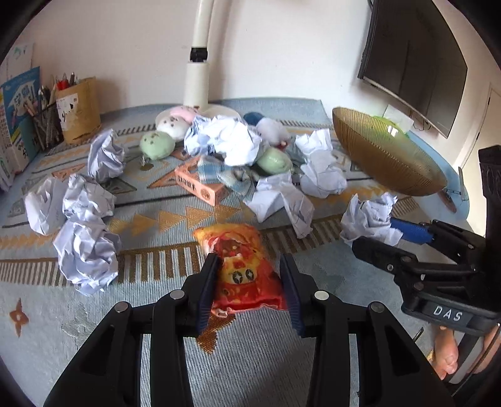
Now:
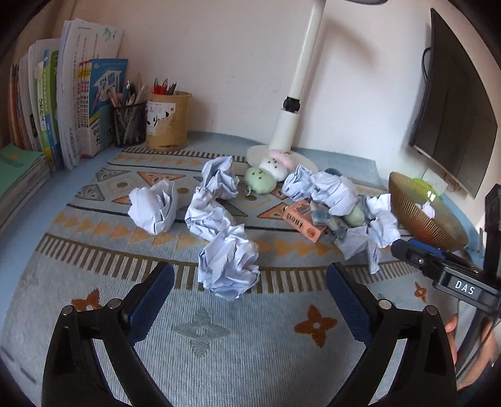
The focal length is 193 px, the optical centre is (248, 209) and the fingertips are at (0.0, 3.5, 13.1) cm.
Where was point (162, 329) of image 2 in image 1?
[56, 329]
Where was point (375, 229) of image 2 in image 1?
[307, 175]
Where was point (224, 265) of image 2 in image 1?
[65, 259]
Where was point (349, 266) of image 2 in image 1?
[265, 232]
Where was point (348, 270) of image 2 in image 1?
[263, 237]
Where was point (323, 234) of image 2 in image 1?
[225, 192]
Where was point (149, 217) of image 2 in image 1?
[36, 220]
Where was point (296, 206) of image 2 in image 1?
[188, 165]
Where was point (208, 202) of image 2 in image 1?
[81, 188]
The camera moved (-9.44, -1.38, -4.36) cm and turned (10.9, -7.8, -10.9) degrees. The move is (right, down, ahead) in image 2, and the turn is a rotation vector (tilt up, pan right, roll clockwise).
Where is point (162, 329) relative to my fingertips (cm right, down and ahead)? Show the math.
Same point in image 1: (56, 329)
Lens distortion: too large to triangulate
Estimated depth: about 11.7 cm
Right of the camera: about -6.7 cm
Down from the camera: about 9.4 cm
From the fingertips = (right, down, depth) - fingertips = (-6.7, 9.4, 11.7) - (0.0, 3.5, 13.1) = (-6.7, 5.9, -1.4) cm
Between the fingers? no
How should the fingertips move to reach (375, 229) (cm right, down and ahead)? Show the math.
Same point in image 1: (307, 175)
Lens distortion: too large to triangulate
Estimated depth: about 24.4 cm
Right of the camera: about 19.2 cm
Down from the camera: about 3.1 cm
From the fingertips = (right, down, depth) - fingertips = (19.2, 3.1, 24.4) - (0.0, 3.5, 13.1) = (19.2, -0.4, 11.3) cm
Between the fingers? no
